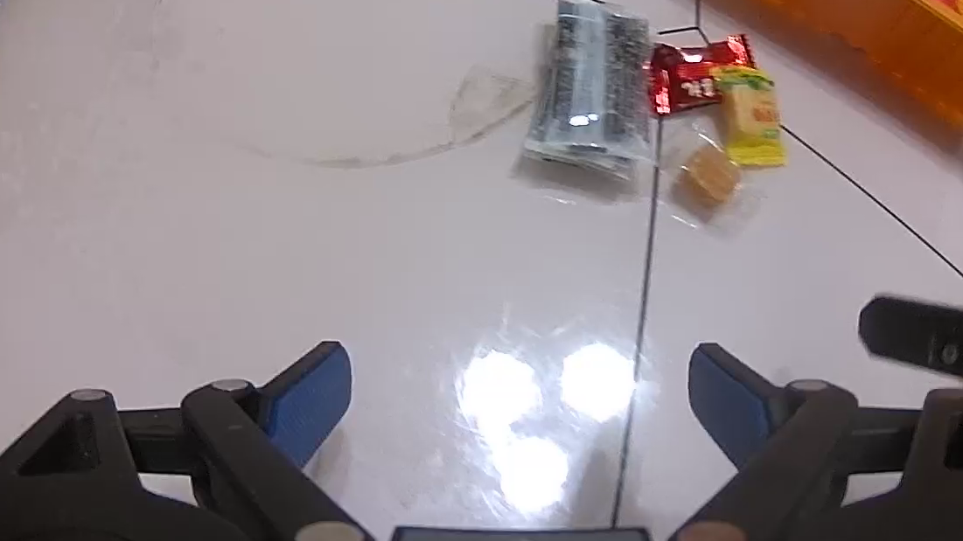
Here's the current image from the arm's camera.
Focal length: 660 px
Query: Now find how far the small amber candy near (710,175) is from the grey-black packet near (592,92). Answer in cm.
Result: 5.6 cm
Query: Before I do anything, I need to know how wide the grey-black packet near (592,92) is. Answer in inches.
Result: 1.6 in
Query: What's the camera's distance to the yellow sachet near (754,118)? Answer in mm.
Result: 263 mm
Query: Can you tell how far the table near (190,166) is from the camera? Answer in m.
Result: 0.237 m
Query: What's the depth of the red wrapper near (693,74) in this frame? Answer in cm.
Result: 27.2 cm
